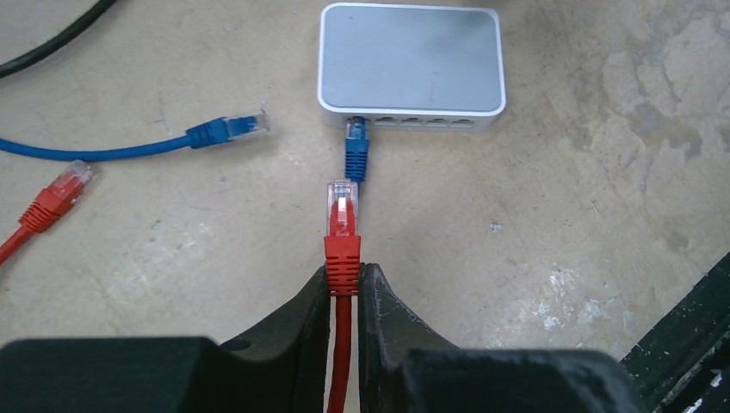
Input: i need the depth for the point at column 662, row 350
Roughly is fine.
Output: 0.20 m
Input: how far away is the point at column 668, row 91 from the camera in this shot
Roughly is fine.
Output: 0.23 m
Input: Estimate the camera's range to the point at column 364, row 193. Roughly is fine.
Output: 0.21 m
